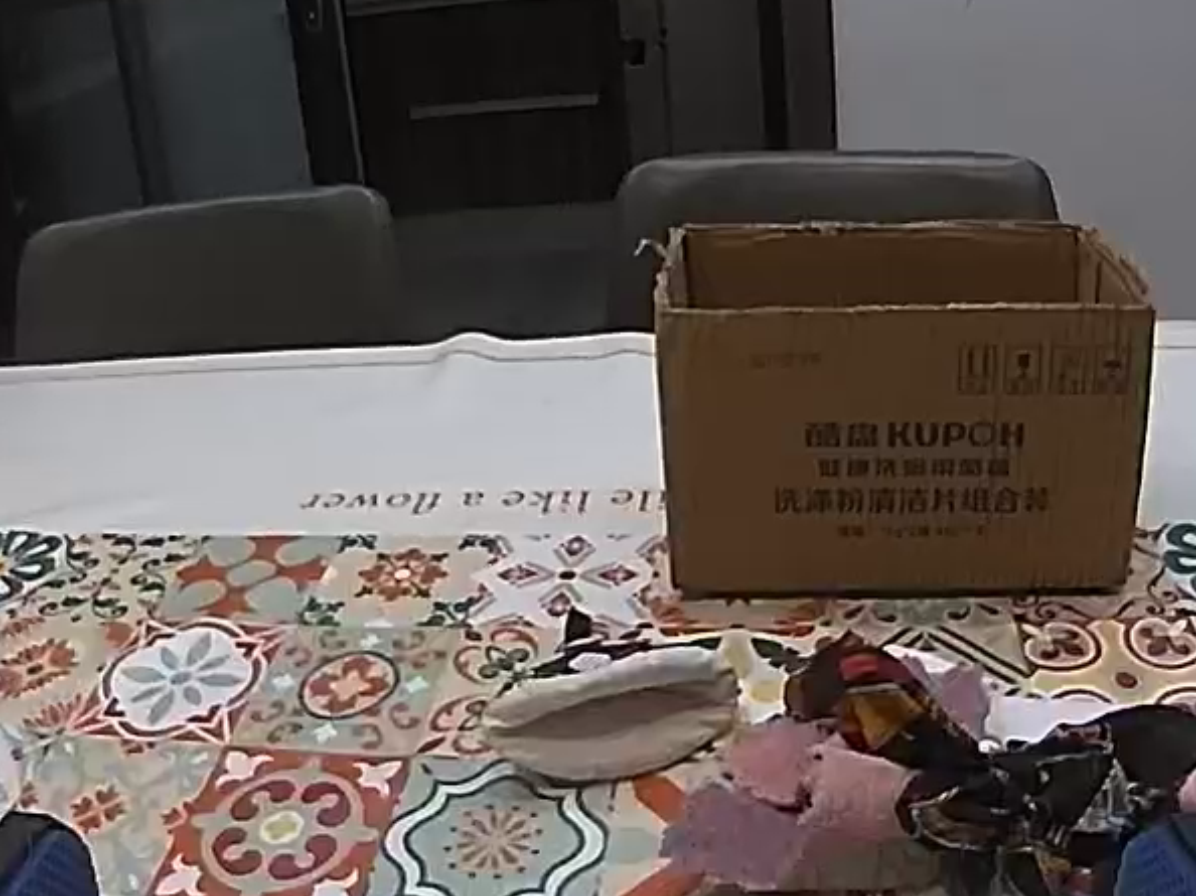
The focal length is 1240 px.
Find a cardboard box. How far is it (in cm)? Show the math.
Pixel: (882, 405)
Opposite edges: (661, 409), (1146, 405)
Span in pixels = √((1146 - 661)² + (409 - 405)²) = 485 px
True span ≈ 23.1 cm
Distance = focal length × true span / span in pixels = 1240 × 23.1 / 485 = 59.1 cm
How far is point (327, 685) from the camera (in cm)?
59.0
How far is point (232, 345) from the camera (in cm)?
104.9
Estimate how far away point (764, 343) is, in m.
0.558
